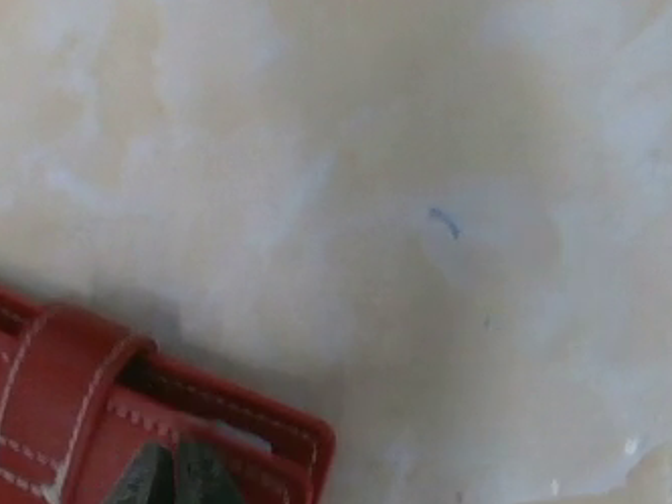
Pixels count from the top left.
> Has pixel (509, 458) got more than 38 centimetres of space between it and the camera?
no
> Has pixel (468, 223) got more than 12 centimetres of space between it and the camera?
yes
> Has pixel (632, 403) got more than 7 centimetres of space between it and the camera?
yes
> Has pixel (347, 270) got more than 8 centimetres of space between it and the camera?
yes
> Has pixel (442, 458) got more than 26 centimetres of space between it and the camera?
no
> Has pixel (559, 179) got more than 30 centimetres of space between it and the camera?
no
